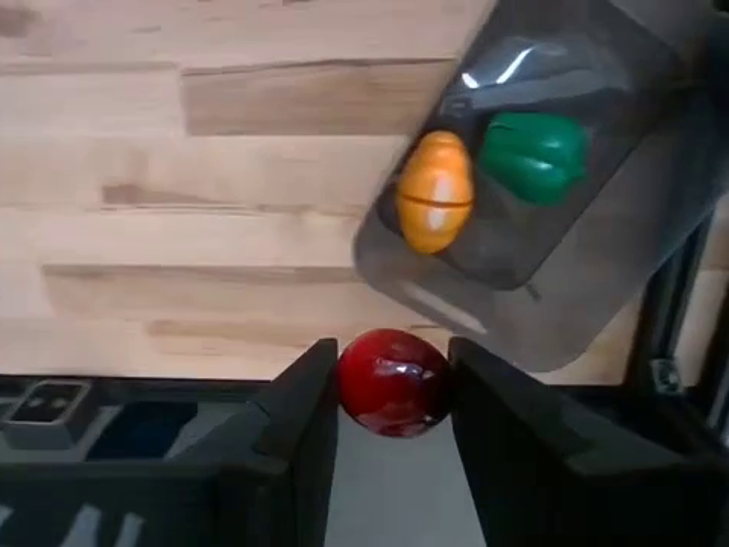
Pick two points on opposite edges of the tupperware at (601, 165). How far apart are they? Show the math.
Physical size ≈ 18.4 cm
Opposite edges: (470, 45), (682, 239)
Size in pixels = √((682 - 470)² + (239 - 45)²) = 287 px
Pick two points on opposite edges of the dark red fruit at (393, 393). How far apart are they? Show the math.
Physical size ≈ 2.2 cm
Opposite edges: (393, 328), (393, 436)
Size in pixels = 436 - 328 = 108 px
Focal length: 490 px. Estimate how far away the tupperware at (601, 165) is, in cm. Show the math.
Depth = focal length × physical size / size in pixels = 490 × 18.4 / 287 = 31.4 cm
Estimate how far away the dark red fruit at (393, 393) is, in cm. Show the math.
Depth = focal length × physical size / size in pixels = 490 × 2.2 / 108 = 10.0 cm
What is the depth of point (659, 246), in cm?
32.6
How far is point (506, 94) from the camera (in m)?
0.294
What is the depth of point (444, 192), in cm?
28.1
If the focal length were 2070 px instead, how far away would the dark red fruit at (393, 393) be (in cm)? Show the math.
Depth = focal length × physical size / size in pixels = 2070 × 2.2 / 108 = 42.2 cm
